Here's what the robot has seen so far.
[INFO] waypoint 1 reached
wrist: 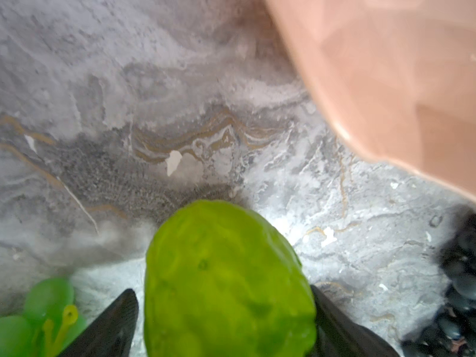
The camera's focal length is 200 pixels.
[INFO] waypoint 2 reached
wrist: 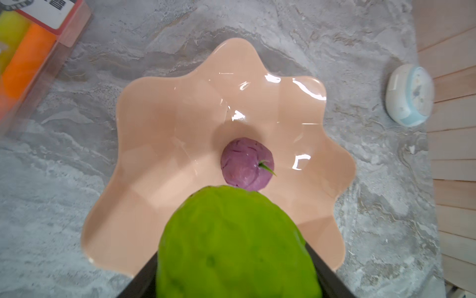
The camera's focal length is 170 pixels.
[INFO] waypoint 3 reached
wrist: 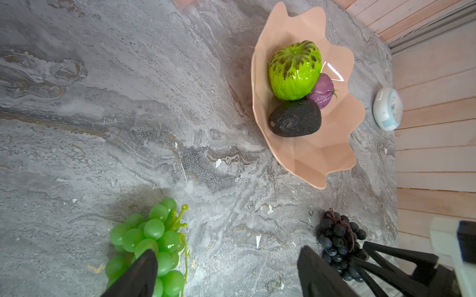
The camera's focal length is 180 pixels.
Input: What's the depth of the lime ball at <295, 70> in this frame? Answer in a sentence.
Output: That's 24.7 centimetres.
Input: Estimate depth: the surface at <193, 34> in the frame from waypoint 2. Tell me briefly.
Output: Close to 19.9 centimetres.
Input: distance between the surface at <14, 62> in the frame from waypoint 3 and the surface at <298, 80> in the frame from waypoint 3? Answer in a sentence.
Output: That's roughly 29.9 centimetres.
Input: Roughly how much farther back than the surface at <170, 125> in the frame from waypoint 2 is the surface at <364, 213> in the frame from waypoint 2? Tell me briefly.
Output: Something like 14.8 centimetres.
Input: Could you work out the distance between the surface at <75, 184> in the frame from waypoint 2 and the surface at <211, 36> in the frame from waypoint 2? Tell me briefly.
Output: Straight line: 20.9 centimetres.
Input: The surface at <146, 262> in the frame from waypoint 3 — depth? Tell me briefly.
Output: Estimated at 7.9 centimetres.
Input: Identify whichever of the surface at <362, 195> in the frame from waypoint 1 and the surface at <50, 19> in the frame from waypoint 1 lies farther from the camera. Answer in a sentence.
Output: It would be the surface at <362, 195> in the frame from waypoint 1.
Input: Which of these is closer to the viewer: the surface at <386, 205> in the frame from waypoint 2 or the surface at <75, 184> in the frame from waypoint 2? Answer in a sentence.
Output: The surface at <75, 184> in the frame from waypoint 2 is closer.
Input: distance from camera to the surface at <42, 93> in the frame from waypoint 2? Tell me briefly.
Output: Approximately 15.0 centimetres.
